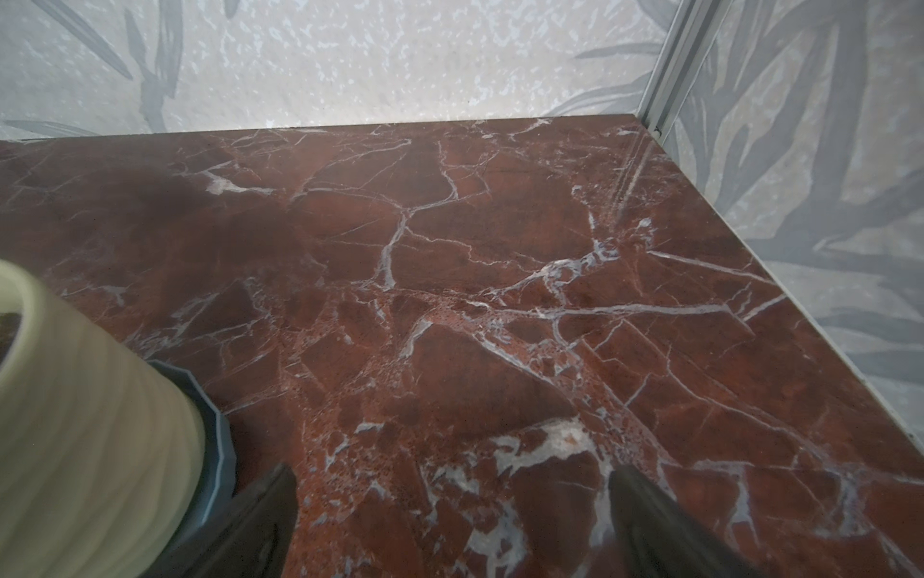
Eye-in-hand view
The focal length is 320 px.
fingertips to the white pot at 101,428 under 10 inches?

Yes.

